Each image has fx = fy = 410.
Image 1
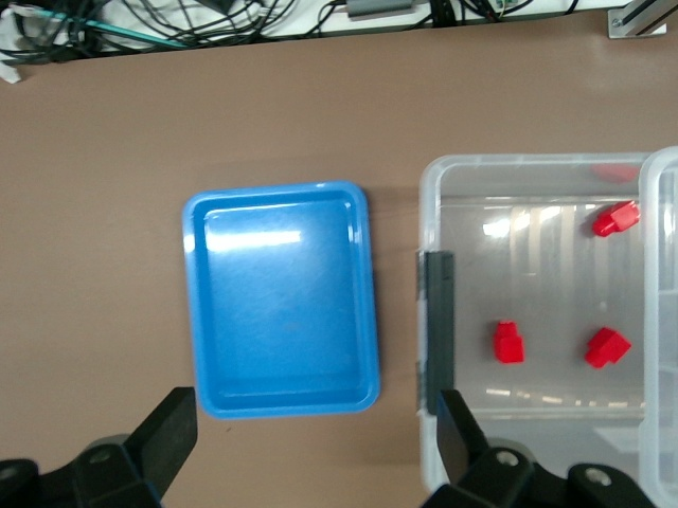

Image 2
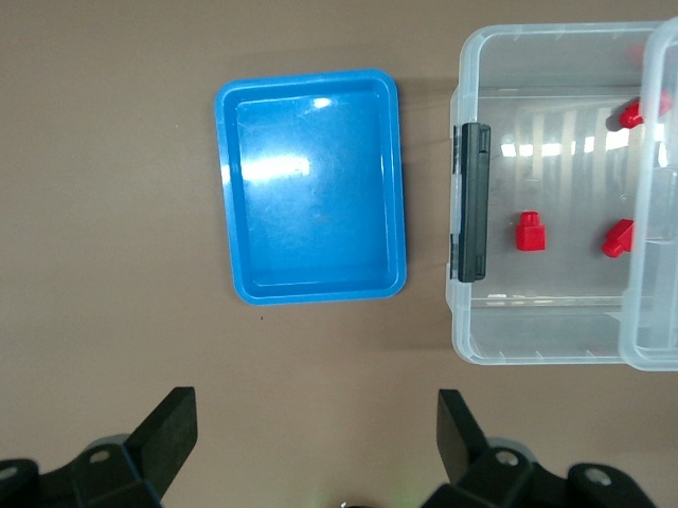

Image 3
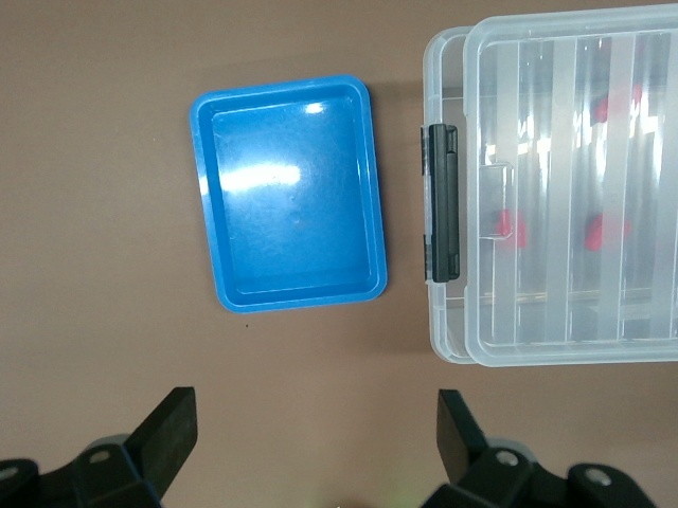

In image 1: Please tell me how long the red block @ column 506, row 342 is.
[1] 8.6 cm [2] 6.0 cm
2

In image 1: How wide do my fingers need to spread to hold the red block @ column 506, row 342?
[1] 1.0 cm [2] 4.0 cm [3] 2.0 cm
2

